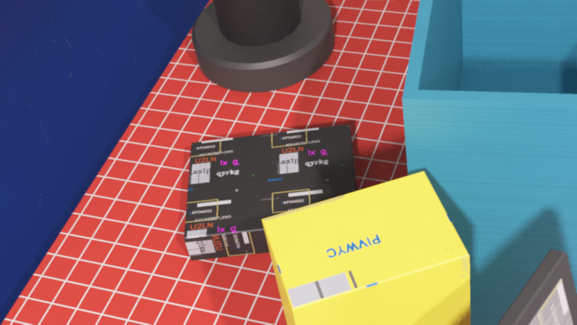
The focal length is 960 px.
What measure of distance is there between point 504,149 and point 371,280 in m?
0.113

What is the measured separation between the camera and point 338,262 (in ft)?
1.670

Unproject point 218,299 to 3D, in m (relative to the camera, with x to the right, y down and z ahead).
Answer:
(-0.053, 0.104, 0.728)

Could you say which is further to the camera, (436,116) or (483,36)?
(483,36)

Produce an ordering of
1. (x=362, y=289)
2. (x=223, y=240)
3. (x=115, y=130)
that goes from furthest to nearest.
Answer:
(x=115, y=130), (x=223, y=240), (x=362, y=289)

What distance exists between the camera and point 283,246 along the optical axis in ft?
1.714

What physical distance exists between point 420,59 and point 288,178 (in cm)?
24.1

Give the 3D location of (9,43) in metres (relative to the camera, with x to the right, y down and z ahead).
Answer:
(-0.252, -0.107, 0.867)

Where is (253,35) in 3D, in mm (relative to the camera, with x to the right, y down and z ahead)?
(-32, -115, 875)

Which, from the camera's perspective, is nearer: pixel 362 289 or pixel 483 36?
pixel 362 289

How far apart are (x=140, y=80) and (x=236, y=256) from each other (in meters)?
0.410

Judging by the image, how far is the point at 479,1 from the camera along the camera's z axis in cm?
82.4

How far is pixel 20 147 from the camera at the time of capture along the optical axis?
90.6 cm

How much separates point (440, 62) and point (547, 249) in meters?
0.147

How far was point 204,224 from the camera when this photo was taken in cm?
74.5

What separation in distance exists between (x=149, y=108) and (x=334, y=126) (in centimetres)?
19.5

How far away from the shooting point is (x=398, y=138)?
2.699 feet

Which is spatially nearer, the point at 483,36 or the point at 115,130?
the point at 483,36

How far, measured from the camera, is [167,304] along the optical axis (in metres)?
0.731

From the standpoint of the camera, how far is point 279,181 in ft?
2.514

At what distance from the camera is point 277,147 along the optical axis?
794 mm

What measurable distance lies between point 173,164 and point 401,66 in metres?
0.230

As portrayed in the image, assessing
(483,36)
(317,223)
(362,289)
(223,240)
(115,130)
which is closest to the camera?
(362,289)
